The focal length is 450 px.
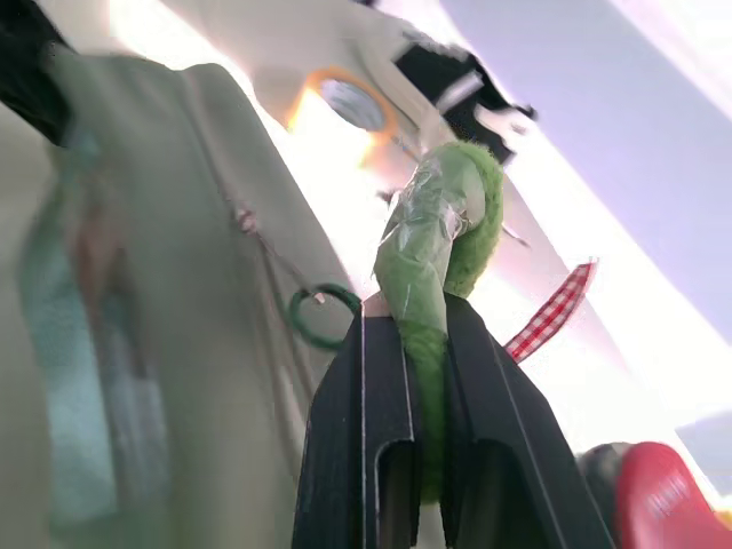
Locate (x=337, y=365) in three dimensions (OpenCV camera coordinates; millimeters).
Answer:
(-3, 14, 67)

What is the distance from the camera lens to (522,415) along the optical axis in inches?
2.35

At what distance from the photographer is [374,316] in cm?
7.5

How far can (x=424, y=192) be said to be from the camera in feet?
0.288

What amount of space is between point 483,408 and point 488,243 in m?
0.046

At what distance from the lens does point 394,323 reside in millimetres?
73

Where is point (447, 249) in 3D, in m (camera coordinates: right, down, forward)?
(0.016, -0.004, 0.083)

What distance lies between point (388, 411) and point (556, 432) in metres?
0.023

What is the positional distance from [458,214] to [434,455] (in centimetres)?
4.5

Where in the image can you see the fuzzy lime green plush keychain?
[440,245]

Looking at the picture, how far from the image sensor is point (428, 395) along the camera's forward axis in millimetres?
65

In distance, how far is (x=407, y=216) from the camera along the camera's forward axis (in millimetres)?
85

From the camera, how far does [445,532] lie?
6.6 centimetres

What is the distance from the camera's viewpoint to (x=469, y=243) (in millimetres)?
93

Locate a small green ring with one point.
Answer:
[318,315]
